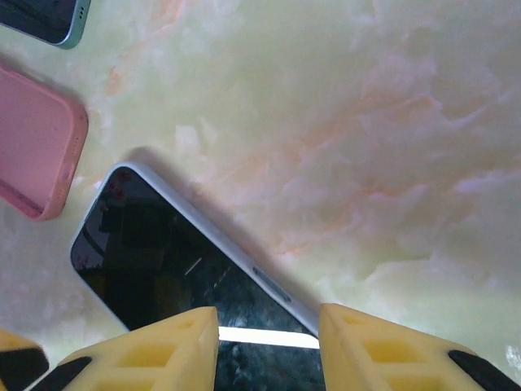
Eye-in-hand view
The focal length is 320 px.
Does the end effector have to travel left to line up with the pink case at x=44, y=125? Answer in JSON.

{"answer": true}

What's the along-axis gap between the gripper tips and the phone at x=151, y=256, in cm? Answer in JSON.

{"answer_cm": 5.9}

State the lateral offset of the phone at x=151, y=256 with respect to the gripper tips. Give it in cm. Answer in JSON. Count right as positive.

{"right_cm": -5.6}

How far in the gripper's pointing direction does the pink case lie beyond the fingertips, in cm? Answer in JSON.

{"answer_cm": 11.8}

